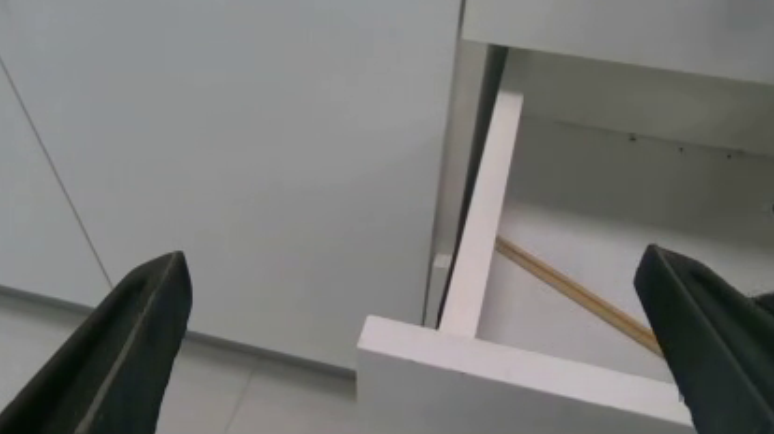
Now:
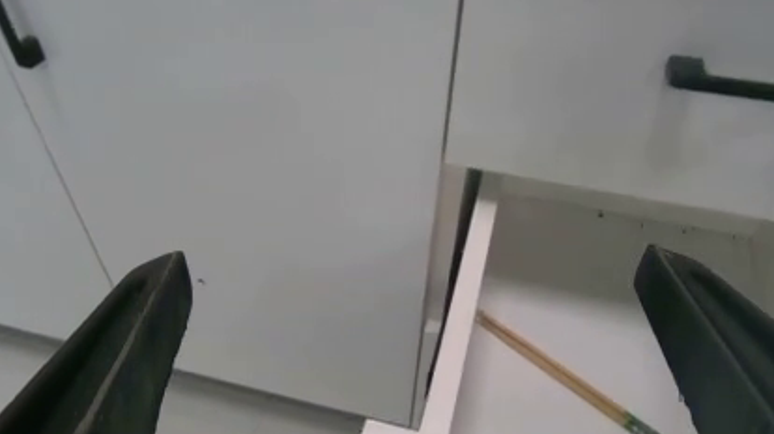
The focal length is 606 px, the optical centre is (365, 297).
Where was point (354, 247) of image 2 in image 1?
[352, 156]
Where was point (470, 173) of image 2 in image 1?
[492, 53]
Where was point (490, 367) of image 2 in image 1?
[513, 300]
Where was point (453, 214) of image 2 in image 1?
[470, 108]
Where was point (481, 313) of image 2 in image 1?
[502, 240]
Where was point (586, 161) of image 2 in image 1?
[636, 24]
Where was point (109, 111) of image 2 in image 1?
out of view
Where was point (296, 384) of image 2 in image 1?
[289, 335]
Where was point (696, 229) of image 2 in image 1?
[743, 154]
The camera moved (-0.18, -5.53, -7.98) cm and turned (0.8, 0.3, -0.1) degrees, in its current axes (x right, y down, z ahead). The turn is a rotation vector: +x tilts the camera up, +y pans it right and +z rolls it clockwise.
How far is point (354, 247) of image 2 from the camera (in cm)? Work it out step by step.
Match in image 1: (352, 156)
Lens distortion: small
Corrected for the turn = (352, 156) rotated by (-0.8, -0.3, 0.1) degrees = (349, 165)
Shift in y = 165 - 247 = -82 px
Pixels from centre = 165 - 297 = -132 px
Depth = (focal length × move down - pixels from centre × move ahead) / shift = (606 × (-5.53) - (-132) × (-7.98)) / (-82) = (-3351.18 - 1053.36) / (-82) = -4404.54 / (-82) = 53.7 cm
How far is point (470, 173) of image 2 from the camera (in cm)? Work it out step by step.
Match in image 1: (492, 53)
Lens distortion: small
Corrected for the turn = (492, 53) rotated by (-0.8, -0.3, 0.1) degrees = (488, 63)
Shift in y = 63 - 173 = -110 px
Pixels from centre = 63 - 297 = -234 px
Depth = (focal length × move down - pixels from centre × move ahead) / shift = (606 × (-5.53) - (-234) × (-7.98)) / (-110) = (-3351.18 - 1867.32) / (-110) = -5218.5 / (-110) = 47.4 cm
